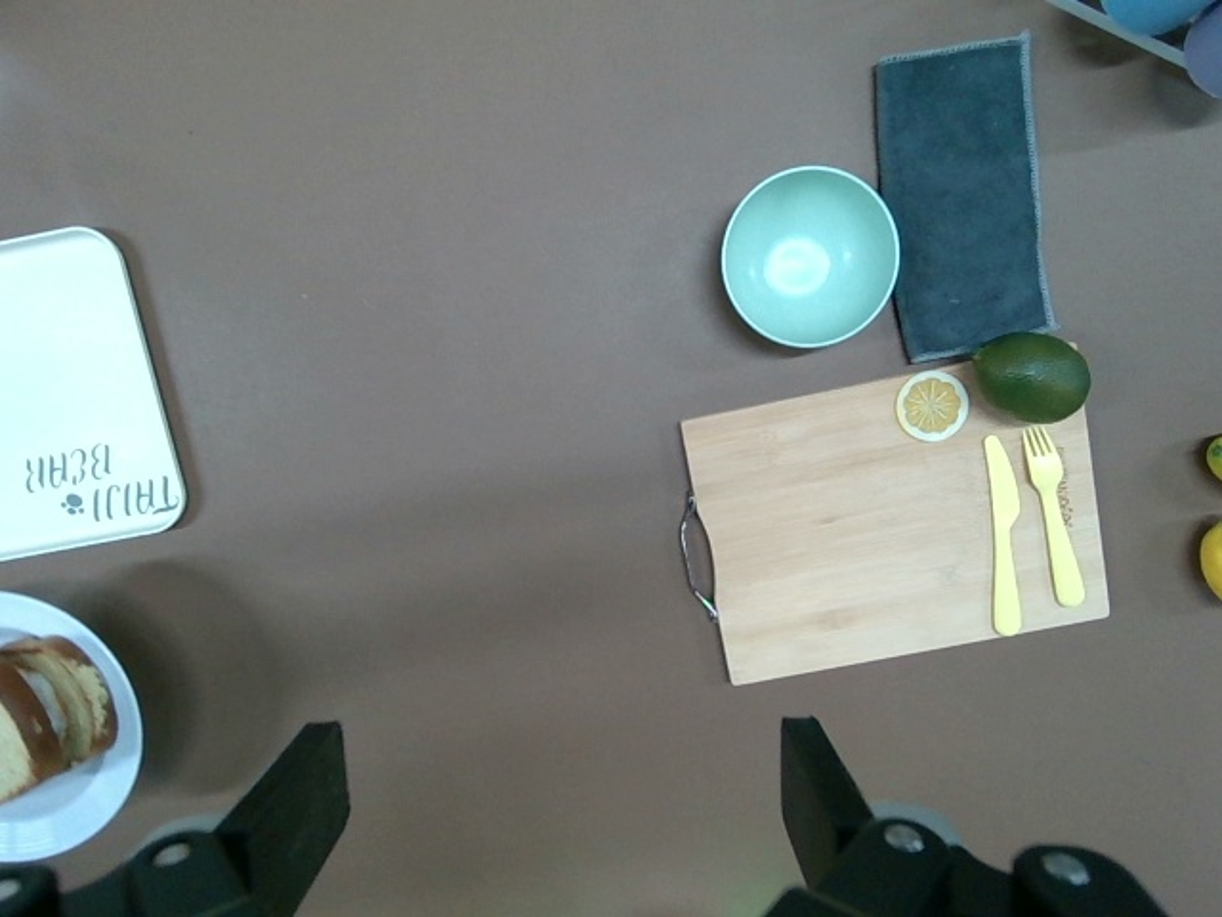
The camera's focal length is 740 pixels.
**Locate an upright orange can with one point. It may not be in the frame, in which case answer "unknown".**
unknown

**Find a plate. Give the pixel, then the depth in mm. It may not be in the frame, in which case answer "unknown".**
(77, 812), 594 millimetres

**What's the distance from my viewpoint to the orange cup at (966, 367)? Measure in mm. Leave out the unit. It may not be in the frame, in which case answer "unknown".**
unknown

